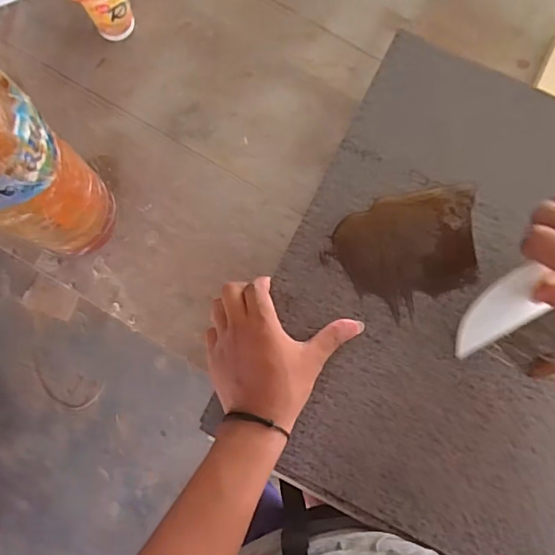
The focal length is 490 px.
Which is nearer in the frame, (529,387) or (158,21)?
(529,387)

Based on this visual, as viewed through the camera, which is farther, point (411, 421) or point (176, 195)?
point (176, 195)

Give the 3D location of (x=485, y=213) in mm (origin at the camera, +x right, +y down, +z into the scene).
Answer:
(194, -61, 465)

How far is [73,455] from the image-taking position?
49.77 inches

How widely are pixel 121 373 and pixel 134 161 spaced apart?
2.924 feet

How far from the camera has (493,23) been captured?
55.0 cm

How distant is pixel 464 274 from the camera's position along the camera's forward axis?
460 millimetres

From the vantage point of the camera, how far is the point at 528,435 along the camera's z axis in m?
0.446

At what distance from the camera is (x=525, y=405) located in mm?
452

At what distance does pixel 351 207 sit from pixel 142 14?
0.338 metres

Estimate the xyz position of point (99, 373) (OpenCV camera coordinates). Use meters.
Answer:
(-0.477, 0.256, 1.292)

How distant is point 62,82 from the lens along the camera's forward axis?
0.529m

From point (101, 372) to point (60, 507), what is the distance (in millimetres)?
354

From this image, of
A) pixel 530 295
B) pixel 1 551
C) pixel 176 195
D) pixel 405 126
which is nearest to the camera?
pixel 530 295

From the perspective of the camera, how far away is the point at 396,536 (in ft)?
1.411

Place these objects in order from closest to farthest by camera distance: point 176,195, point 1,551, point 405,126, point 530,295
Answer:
point 530,295, point 405,126, point 176,195, point 1,551

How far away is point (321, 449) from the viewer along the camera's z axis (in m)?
0.438

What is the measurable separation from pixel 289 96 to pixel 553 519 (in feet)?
1.566

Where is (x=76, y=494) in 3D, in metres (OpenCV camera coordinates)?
(-0.523, 0.560, 1.254)

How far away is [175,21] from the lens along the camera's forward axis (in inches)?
21.48

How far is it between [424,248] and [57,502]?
1222 millimetres

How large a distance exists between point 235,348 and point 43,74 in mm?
384

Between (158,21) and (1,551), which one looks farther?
(1,551)
